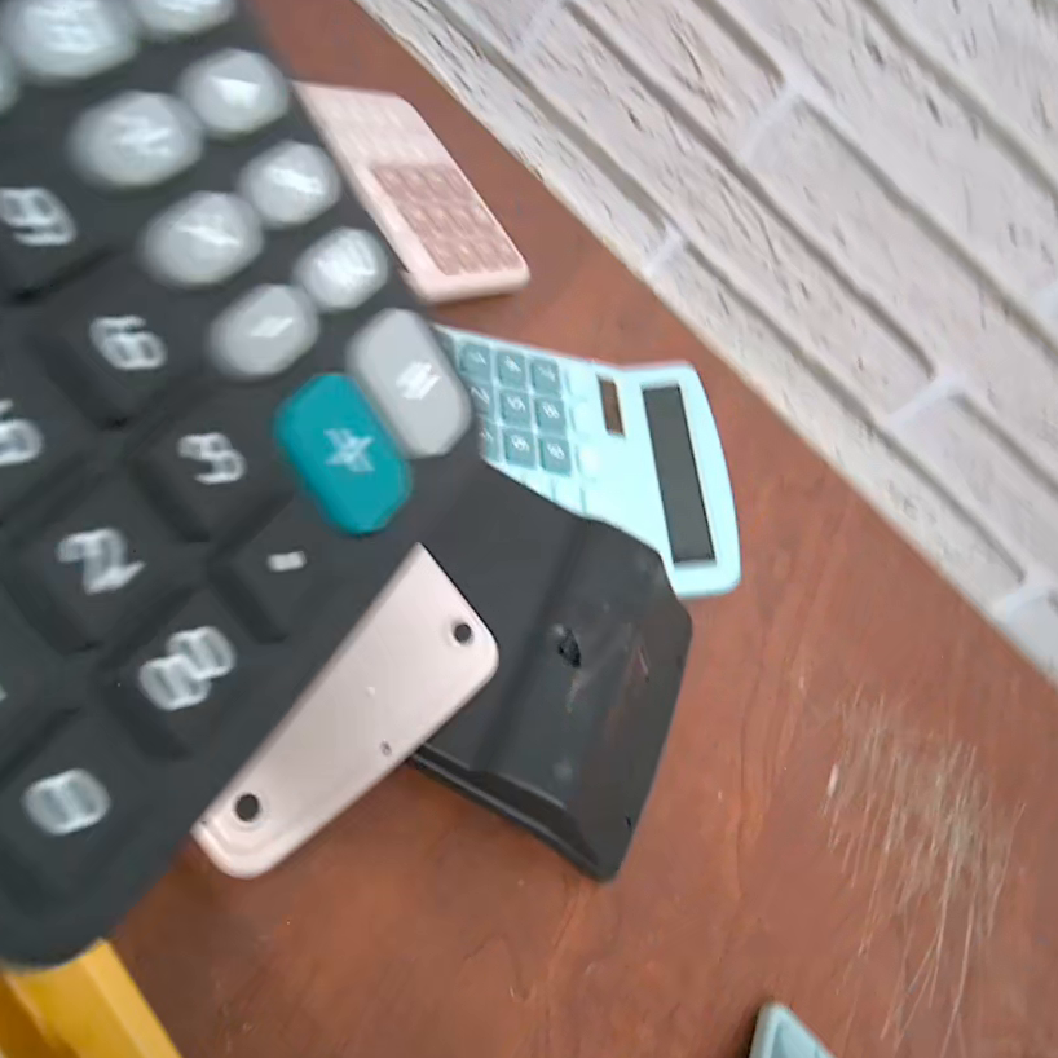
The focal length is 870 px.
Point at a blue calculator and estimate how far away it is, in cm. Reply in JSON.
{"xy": [607, 437], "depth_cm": 42.0}
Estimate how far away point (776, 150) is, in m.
0.49
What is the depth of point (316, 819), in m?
0.27
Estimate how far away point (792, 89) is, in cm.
47.5
